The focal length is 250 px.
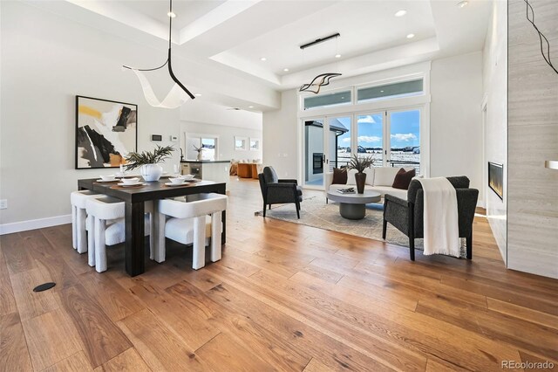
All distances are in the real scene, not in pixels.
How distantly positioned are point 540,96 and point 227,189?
656 cm

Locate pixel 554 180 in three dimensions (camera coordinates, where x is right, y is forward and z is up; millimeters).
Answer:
(2363, 2143, 49)

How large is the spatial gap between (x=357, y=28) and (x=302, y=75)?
2.53 m

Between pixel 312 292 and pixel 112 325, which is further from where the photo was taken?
pixel 312 292

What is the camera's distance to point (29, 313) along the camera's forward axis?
1685mm

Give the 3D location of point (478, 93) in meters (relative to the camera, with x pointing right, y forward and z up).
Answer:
(4.14, 5.20, 1.93)

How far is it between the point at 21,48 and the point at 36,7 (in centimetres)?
65

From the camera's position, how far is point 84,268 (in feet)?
7.79

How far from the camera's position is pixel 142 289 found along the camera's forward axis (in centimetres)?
200

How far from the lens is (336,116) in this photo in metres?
7.32

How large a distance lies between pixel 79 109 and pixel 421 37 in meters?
6.50

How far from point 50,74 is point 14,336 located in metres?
3.86

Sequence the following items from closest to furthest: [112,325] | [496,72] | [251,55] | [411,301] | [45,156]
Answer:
1. [112,325]
2. [411,301]
3. [496,72]
4. [45,156]
5. [251,55]

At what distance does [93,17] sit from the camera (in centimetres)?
378

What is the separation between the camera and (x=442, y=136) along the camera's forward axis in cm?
568

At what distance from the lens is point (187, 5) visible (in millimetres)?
3938

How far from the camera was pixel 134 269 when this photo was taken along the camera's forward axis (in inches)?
87.1

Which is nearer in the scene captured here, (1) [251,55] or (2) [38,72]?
(2) [38,72]

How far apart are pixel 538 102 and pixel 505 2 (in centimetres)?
116

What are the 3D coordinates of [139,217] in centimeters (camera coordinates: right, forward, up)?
(-124, 222, -28)

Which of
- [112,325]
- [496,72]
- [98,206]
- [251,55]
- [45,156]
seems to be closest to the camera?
[112,325]

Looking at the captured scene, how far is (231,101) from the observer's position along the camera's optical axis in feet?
23.5

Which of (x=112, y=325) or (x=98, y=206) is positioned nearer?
(x=112, y=325)
